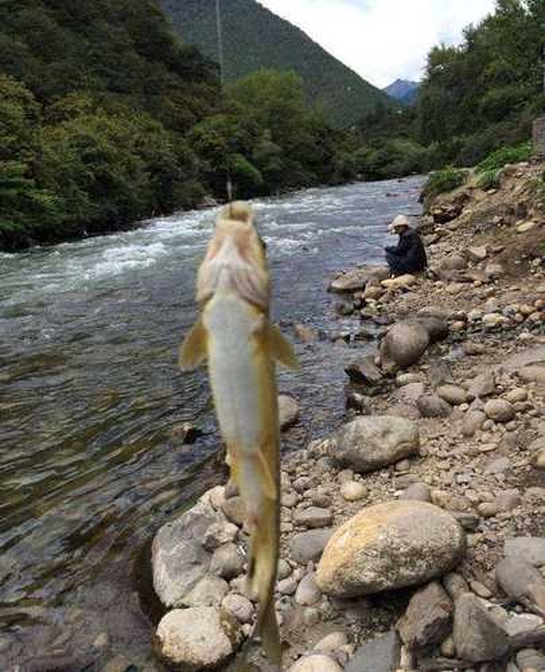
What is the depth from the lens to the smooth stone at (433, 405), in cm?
613.7
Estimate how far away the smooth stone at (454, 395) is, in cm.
620.3
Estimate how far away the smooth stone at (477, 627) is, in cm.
311.3
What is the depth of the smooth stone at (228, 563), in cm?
437.1
